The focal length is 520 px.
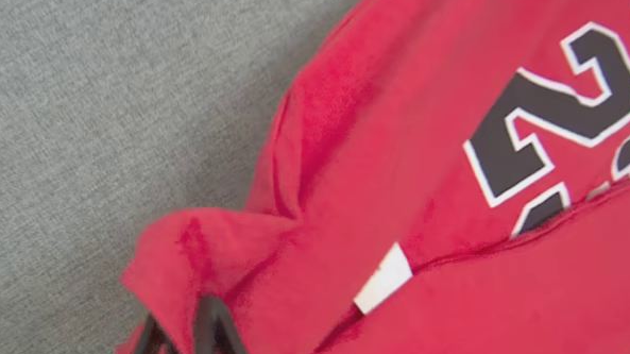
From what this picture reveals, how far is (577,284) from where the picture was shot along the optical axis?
213 mm

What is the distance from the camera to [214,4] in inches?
6.88

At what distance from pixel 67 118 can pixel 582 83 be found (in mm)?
185

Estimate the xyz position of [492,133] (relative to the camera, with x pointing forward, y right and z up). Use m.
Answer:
(0.205, 0.061, 0.014)

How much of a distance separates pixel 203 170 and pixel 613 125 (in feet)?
0.516

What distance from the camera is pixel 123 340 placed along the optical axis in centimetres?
15.9

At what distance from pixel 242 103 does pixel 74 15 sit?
60mm

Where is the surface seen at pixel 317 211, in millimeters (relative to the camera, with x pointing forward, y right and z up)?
(163, 0, -11)

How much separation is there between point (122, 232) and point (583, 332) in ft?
0.576

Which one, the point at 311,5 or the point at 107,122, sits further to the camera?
the point at 311,5

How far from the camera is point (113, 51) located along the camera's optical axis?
0.163m

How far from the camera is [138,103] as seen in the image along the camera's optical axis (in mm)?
164

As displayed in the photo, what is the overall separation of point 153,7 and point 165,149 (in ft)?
0.149

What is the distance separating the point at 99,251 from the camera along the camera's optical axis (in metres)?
0.157

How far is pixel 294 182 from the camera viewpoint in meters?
0.155

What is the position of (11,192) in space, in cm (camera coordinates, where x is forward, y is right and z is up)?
(14.9, -9.4, -0.4)

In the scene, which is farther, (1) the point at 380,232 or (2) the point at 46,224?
(1) the point at 380,232

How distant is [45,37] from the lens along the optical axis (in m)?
0.156

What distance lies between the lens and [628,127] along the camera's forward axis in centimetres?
22.8

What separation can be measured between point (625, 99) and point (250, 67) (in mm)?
146
